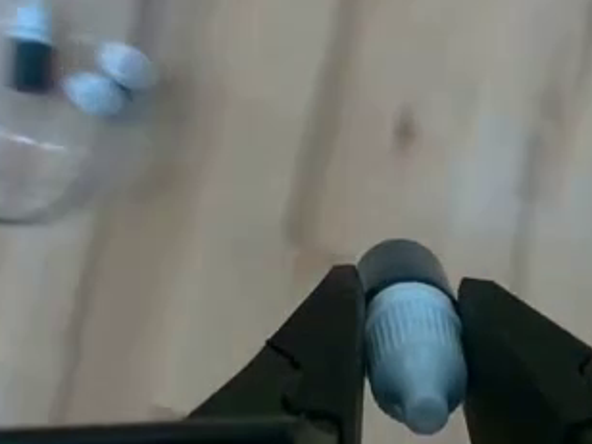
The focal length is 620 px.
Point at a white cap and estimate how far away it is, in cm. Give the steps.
Pixel: (414, 325)
Opposite edges: (410, 281), (421, 433)
Apparent size = sqrt((421 - 410)^2 + (433 - 281)^2) = 152 px
Physical size ≈ 2.4 cm
Distance = focal length * physical size / apparent size = 620 * 2.4 / 152 = 9.8 cm
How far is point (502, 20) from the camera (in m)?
0.315
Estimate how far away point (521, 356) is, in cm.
7.3
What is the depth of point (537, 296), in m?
0.310
